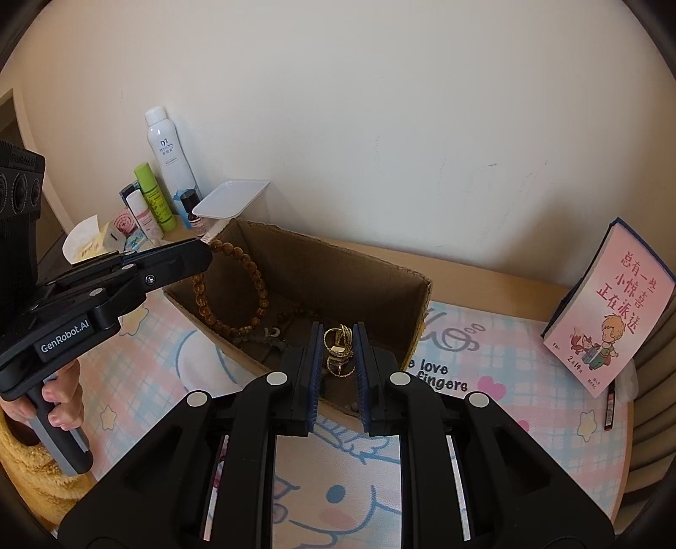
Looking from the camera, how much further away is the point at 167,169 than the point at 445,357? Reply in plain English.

I'd say 11.7 cm.

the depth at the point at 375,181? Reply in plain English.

Estimated at 30.3 cm.

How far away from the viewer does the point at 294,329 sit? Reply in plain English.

The depth is 25.9 cm.

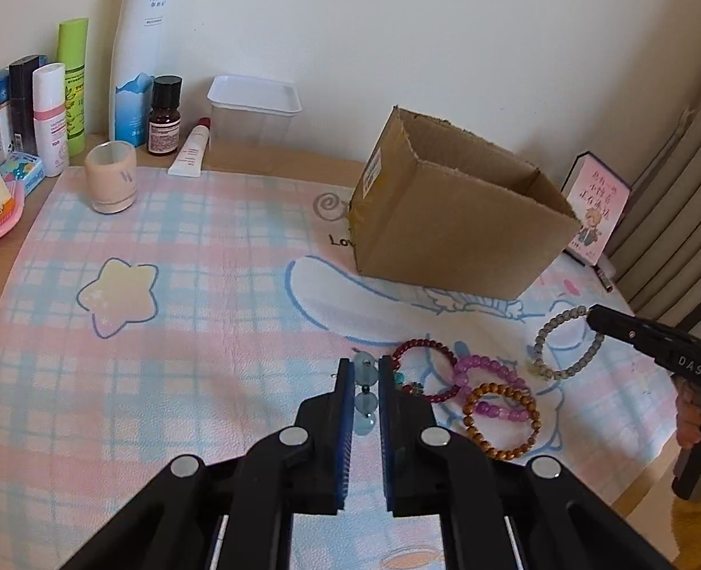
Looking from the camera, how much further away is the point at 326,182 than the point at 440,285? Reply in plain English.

I'd say 6.7 cm.

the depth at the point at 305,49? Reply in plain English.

Estimated at 32.7 cm.

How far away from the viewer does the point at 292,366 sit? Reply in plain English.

The depth is 21.5 cm.

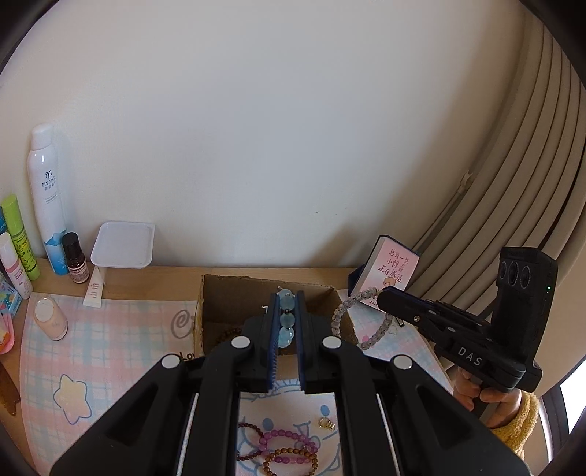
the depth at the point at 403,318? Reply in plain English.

Estimated at 15.9 cm.

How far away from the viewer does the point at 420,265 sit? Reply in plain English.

The depth is 61.5 cm.

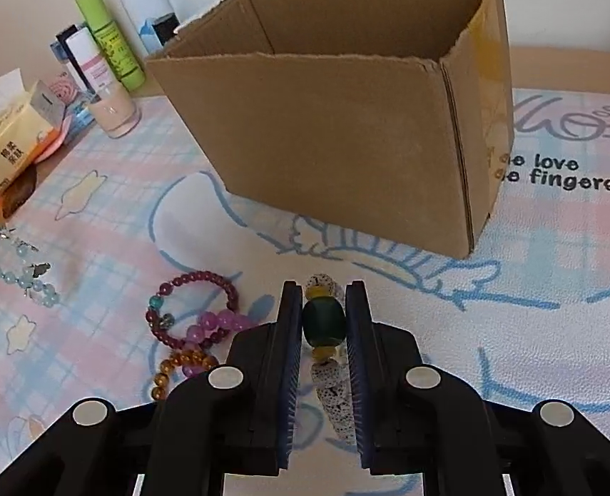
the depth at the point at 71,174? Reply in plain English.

Estimated at 42.7 cm.

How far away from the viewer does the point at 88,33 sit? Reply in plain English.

The depth is 45.6 cm.

